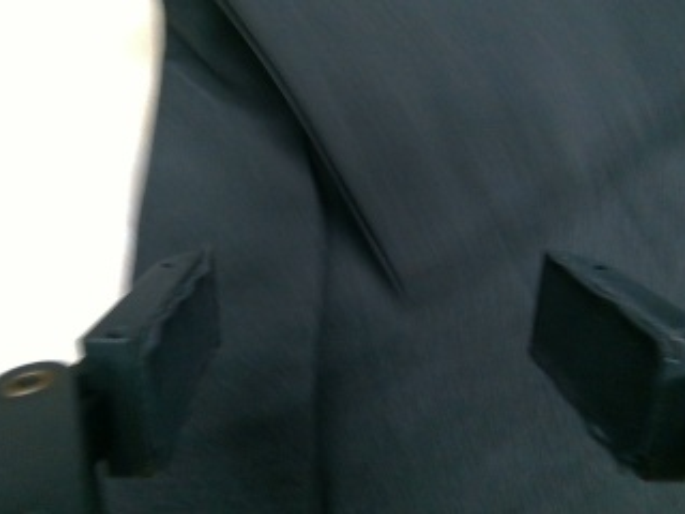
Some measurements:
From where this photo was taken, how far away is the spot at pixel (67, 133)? Maybe 177 mm.
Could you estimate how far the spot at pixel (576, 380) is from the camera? Looks like 85 mm.
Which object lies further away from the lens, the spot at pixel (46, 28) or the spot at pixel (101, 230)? The spot at pixel (46, 28), I'd say.
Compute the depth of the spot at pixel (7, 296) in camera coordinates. Somewhere near 151 mm.
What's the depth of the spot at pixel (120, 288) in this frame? Depth: 157 mm.
